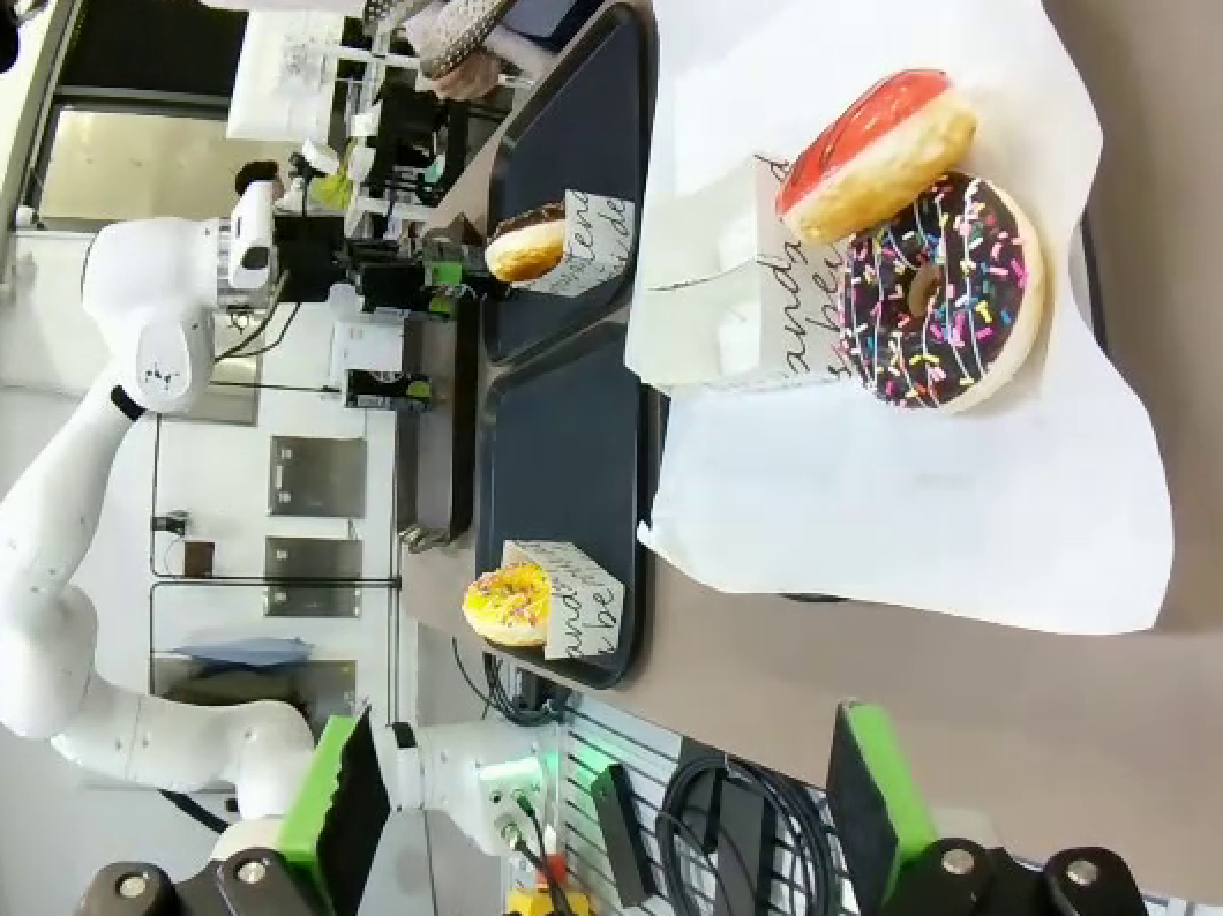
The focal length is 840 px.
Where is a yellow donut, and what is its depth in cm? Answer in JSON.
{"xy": [504, 605], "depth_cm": 59.6}
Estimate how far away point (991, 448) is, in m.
0.287
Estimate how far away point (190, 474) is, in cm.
399.7
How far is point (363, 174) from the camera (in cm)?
272.4
